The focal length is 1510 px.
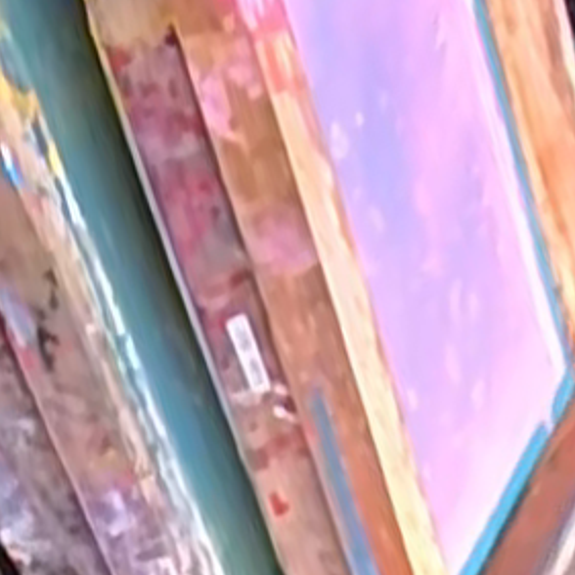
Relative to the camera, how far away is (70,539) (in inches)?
28.39

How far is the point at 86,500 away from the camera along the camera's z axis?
2.234 ft

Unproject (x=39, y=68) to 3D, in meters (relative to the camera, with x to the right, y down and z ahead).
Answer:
(-0.118, -0.105, 0.721)

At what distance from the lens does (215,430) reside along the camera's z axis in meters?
0.791

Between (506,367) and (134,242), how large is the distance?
0.250 m

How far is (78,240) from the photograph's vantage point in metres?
0.642

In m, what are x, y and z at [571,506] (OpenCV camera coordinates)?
(0.166, 0.129, 0.896)

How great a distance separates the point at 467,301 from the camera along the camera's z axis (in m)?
0.851

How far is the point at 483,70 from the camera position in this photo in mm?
889

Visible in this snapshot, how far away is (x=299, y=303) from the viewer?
2.157 ft

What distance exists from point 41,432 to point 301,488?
5.05 inches

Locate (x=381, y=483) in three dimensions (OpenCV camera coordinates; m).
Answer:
(0.043, 0.090, 0.694)

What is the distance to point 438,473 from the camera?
2.664 ft

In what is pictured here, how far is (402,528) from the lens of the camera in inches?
27.65

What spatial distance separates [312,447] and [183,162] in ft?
0.491

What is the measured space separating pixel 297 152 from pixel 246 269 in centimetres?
6.5
